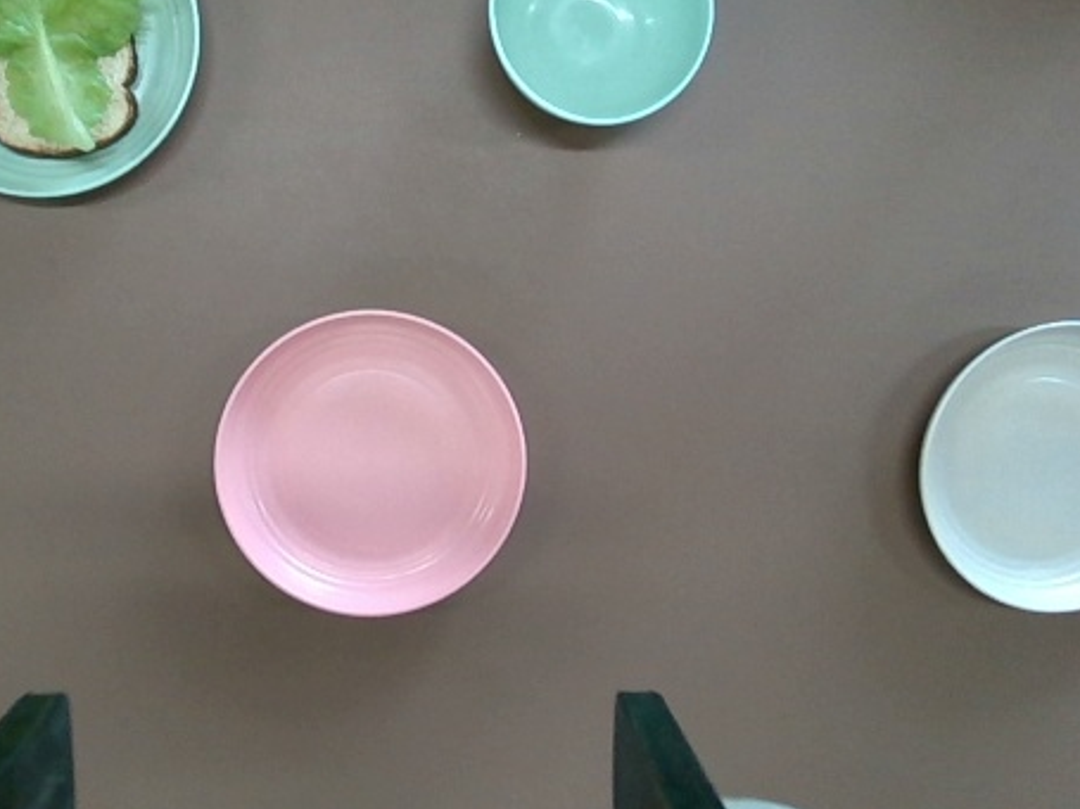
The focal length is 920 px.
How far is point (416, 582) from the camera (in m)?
0.599
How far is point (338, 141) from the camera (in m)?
0.591
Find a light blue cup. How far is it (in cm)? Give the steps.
Pixel: (599, 5)
Opposite edges: (490, 9), (713, 9)
Apparent size = 713 - 490 = 223 px
True size ≈ 13.4 cm
Distance from the camera = focal length · true size / apparent size = 920 · 13.4 / 223 = 55.3 cm
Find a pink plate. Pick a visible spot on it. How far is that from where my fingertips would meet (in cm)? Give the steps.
Where the fingertips would meet: at (346, 713), depth ≈ 16.4 cm
Pink plate: at (373, 461), depth ≈ 60.8 cm
Forward = object depth - fingertip depth = 60.8 - 16.4 = 44.4 cm
Right of the fingertips ≈ -0.9 cm
Down from the fingertips ≈ 0.1 cm
Total distance = √(forward² + right² + down²) = √(44.4² + (-0.9)² + 0.1²) = 44.4 cm
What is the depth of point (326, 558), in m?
0.608
